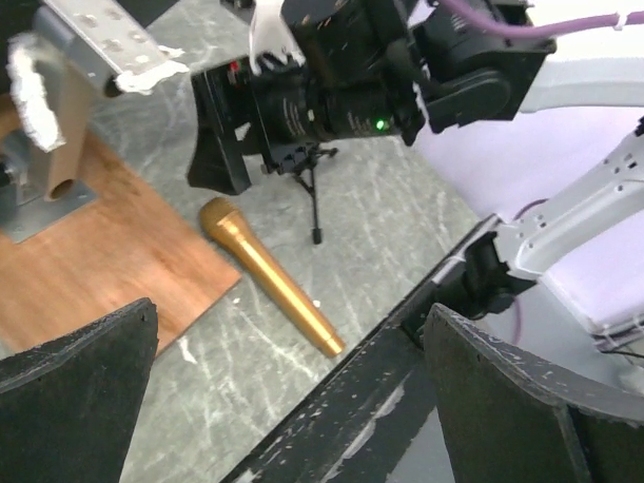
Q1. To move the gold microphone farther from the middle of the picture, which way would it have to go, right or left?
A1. left

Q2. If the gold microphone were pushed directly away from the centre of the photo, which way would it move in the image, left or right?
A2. left

